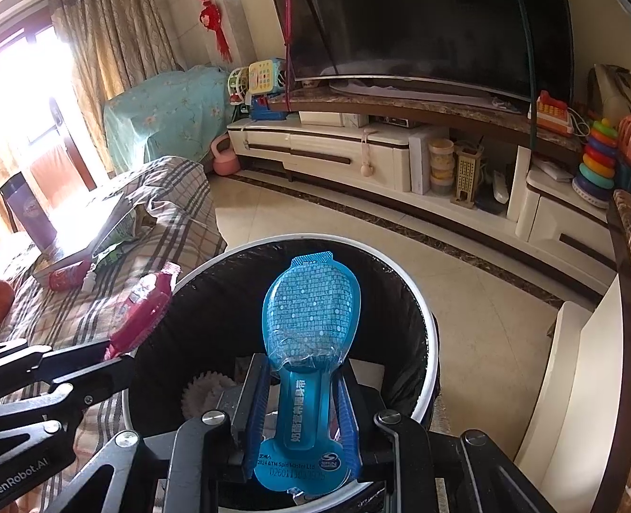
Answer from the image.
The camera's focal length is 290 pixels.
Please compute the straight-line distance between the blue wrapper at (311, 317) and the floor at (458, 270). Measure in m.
I get 0.858 meters.
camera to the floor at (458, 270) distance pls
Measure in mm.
845 millimeters or so.
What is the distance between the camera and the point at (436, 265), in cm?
Maybe 88.0 centimeters.
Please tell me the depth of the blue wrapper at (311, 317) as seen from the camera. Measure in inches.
I'd say 4.5 inches.
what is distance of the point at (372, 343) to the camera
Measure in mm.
I'd say 222 millimeters.
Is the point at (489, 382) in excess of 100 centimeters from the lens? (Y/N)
N
